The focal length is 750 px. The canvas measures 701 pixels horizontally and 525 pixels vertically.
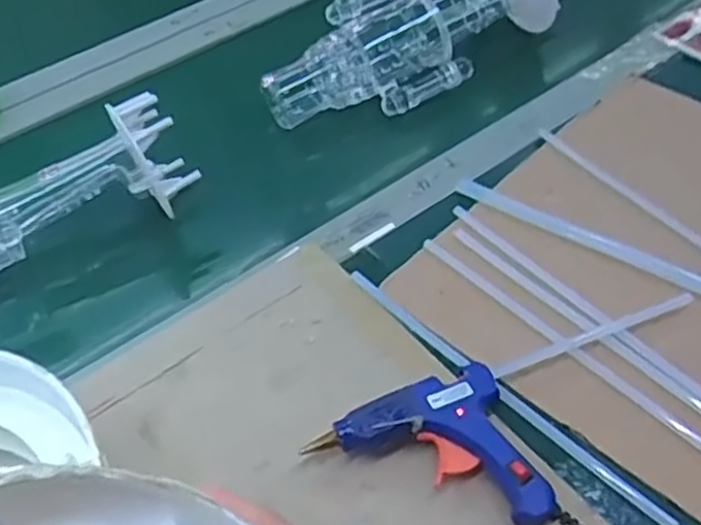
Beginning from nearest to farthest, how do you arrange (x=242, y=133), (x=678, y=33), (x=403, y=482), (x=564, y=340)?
(x=403, y=482) → (x=564, y=340) → (x=242, y=133) → (x=678, y=33)

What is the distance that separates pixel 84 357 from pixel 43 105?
26.0 cm

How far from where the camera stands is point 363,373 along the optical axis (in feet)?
1.739

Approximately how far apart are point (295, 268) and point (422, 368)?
13.2 centimetres

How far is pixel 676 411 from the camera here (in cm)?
50.4

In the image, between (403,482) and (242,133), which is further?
(242,133)

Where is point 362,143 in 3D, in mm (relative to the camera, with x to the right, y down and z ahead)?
(11, -116, 735)

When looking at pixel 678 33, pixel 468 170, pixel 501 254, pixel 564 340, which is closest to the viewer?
pixel 564 340

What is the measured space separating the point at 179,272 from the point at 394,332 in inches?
8.84

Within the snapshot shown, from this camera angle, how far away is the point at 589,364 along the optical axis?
0.527 meters

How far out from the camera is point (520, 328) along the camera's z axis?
555mm

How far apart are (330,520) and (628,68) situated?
520 millimetres

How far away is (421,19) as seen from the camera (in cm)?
73.2

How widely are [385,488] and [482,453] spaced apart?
6.5 cm

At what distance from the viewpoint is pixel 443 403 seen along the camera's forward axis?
488 millimetres

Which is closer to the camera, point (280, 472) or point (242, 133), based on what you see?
point (280, 472)

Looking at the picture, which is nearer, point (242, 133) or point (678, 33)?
point (242, 133)

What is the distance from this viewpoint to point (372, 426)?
0.475 m

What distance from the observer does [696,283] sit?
0.575m

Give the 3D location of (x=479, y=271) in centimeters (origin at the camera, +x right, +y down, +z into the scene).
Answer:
(9.8, 0.7, 57.8)

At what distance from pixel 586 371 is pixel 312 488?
0.202 meters

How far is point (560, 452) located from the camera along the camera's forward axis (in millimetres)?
490

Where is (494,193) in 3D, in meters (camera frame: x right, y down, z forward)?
(0.120, -0.058, 0.635)
